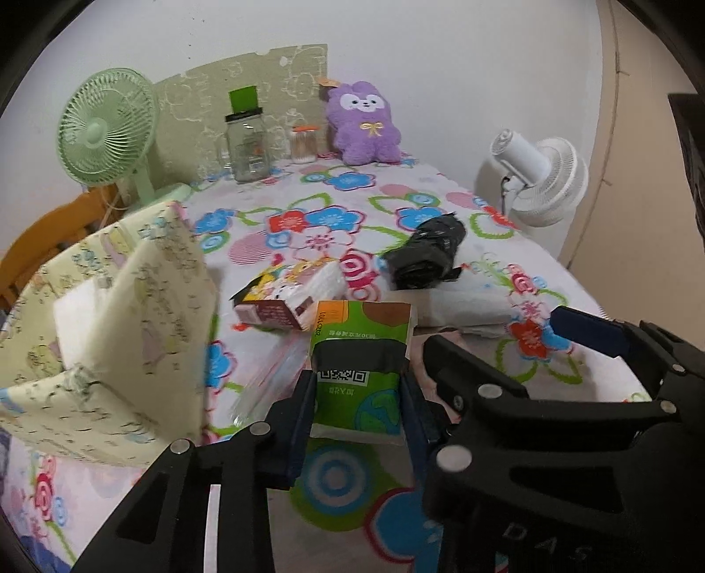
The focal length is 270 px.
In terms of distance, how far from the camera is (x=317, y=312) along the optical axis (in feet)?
0.445

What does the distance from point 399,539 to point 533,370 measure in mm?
139

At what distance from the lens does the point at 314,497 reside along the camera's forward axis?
0.369ft

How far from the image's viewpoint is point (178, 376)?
0.119m

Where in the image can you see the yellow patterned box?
(110,318)

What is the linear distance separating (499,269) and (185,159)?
65.7 cm

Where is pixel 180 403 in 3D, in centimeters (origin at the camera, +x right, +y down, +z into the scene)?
(-9.1, 4.9, 11.4)

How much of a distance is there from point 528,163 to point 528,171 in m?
0.024

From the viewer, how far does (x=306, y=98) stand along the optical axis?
1.515 ft

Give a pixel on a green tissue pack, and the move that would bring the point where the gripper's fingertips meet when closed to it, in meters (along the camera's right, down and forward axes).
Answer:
(361, 352), offset (0.003, -0.015, -0.014)

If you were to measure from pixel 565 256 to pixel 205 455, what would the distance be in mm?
1418

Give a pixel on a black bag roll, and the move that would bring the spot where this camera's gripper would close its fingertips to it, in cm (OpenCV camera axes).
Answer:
(425,255), offset (4.8, -7.1, 4.9)

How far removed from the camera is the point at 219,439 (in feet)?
0.436

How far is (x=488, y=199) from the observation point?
776 mm

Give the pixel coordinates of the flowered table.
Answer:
[396, 203]

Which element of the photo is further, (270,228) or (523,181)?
(523,181)

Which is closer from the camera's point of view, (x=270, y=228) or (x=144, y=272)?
(x=144, y=272)

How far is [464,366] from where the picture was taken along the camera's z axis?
0.087m

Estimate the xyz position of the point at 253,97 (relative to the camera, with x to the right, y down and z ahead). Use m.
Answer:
(-0.179, -0.370, 0.344)

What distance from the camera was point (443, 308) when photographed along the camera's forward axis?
0.593ft

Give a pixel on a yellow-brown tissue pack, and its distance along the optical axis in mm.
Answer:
(290,292), 138 mm

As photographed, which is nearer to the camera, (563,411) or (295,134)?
(563,411)
